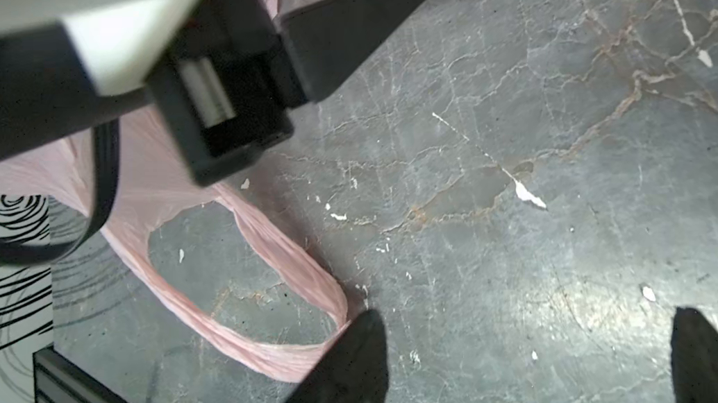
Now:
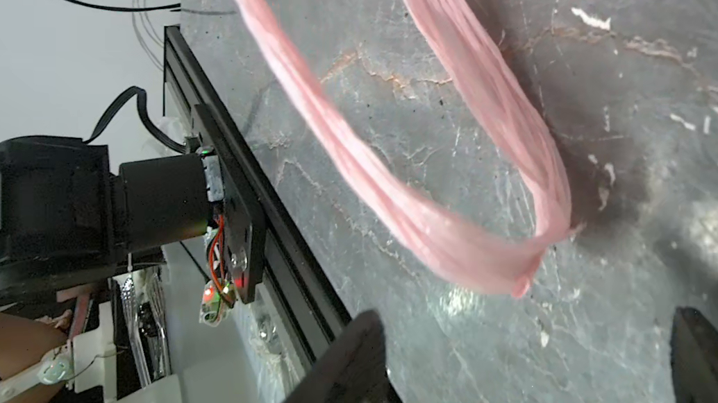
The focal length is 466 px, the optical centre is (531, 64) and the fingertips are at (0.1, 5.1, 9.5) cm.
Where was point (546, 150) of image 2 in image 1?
[336, 292]
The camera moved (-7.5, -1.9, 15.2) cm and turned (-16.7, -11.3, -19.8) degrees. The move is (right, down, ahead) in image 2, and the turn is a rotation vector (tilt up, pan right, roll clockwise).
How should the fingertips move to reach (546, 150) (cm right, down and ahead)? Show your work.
In image 1: (336, 292)
Lens distortion: small
Without the rotation = (336, 292) rotated by (16.7, 11.3, 19.8) degrees = (411, 82)
Shift in x = 411 - 546 = -135 px
Pixels from centre = 411 - 531 = -120 px
Depth = (focal length * move right - pixels from centre * move ahead) / shift = (466 * (-7.5) - (-120) * 15.2) / (-135) = (-3495 - (-1824)) / (-135) = -1671 / (-135) = 12.4 cm
Right of the camera: about 0.4 cm
Down from the camera: about 2.1 cm
From the fingertips = (right, down, depth) - fingertips = (0.4, 2.1, 12.4) - (0.1, 5.1, 9.5) = (0.3, -3.0, 2.9) cm
Would closing now pinch that exact spot? no
